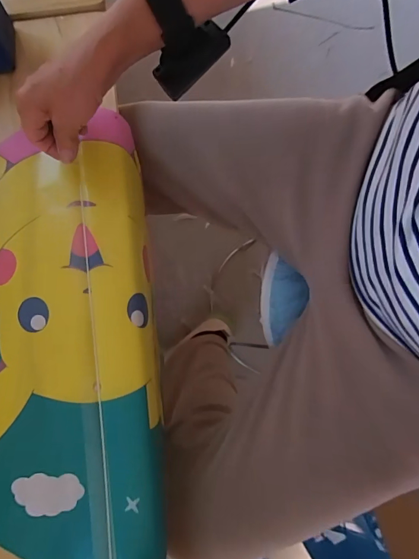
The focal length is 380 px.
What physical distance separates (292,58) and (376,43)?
235mm

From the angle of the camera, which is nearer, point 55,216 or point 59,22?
point 55,216

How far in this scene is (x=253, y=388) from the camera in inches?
35.54

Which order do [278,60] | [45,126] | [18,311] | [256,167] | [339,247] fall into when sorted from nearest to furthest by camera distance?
[45,126], [18,311], [339,247], [256,167], [278,60]

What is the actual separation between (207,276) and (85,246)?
1.794ft

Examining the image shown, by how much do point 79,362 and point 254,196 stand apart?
280 millimetres

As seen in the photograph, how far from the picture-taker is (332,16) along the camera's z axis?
1.024m

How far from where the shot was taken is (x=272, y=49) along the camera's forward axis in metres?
1.039

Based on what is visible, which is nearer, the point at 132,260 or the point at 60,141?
the point at 60,141

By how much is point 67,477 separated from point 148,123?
42.7cm

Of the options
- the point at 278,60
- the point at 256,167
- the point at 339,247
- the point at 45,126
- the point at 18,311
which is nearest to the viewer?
the point at 45,126

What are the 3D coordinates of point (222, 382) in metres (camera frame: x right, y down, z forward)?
(0.016, 0.173, 0.662)

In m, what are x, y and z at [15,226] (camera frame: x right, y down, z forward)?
(-0.220, -0.061, 0.393)

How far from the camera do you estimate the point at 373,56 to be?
112.8 cm

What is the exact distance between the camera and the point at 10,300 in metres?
0.381

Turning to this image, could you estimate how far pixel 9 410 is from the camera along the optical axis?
0.366 m

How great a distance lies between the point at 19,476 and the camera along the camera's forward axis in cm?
36.0

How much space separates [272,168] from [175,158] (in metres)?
0.121

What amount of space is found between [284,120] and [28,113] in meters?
0.295

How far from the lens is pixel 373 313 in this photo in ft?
1.285

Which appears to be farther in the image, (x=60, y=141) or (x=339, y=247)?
(x=339, y=247)

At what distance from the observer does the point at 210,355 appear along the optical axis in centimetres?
72.4

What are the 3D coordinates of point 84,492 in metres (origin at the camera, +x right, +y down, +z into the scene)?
(-0.126, 0.210, 0.365)
